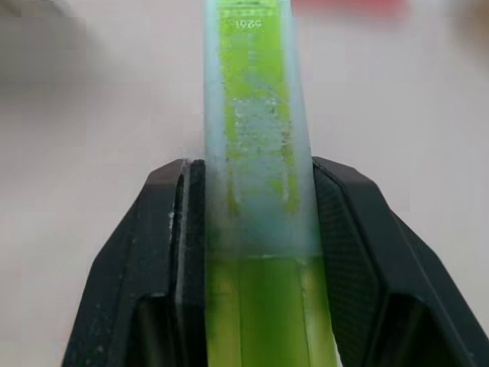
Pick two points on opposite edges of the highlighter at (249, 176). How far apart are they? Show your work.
True size: about 2.3 cm
Edges: (205, 177), (312, 176)
Size in pixels = sqrt((312 - 205)^2 + (177 - 176)^2) = 107 px
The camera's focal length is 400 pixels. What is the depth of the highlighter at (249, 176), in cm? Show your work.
Depth = focal length * true size / size in pixels = 400 * 2.3 / 107 = 8.6 cm
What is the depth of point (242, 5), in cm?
10.8
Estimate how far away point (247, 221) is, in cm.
8.0
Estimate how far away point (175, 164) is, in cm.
9.1
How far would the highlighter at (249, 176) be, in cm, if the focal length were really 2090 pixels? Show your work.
Depth = focal length * true size / size in pixels = 2090 * 2.3 / 107 = 44.9 cm
